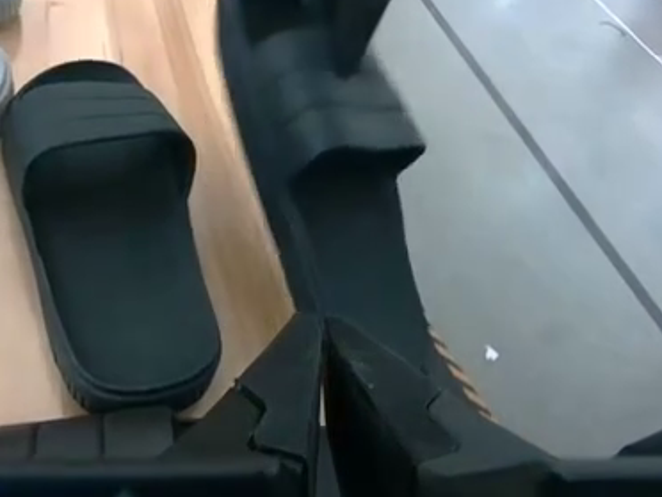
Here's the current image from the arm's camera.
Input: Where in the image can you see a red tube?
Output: No red tube in this image
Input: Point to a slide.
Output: 326,180
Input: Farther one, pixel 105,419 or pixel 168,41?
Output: Pixel 168,41
